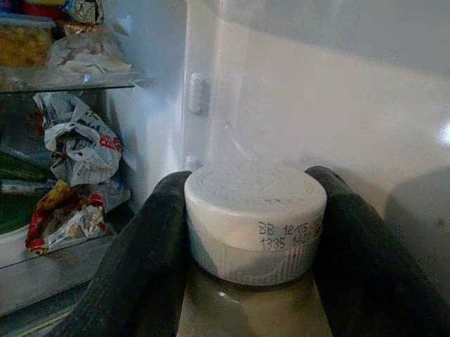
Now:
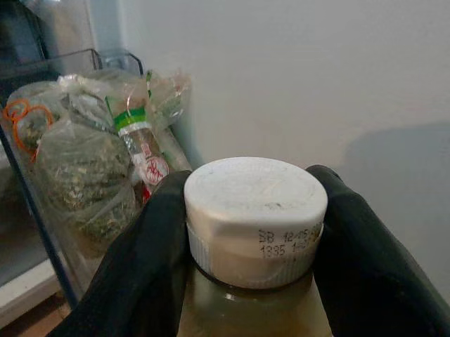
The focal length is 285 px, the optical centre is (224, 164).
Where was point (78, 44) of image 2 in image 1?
hidden
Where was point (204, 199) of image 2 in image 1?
moved
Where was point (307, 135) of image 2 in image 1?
out of view
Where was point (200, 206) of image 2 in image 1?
moved
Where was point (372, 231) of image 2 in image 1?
on the gripper
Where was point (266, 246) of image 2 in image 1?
moved
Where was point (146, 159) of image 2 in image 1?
out of view
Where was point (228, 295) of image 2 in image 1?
moved
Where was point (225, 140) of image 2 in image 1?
out of view
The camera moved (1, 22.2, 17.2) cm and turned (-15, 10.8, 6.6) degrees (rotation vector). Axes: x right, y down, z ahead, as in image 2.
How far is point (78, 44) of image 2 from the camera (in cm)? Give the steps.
Same point in image 1: hidden, so can't triangulate
Depth by eye ≈ 28.9 cm
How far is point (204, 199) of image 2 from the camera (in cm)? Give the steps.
Same point in image 1: it moved, so can't triangulate
Depth by eye ≈ 6.6 cm
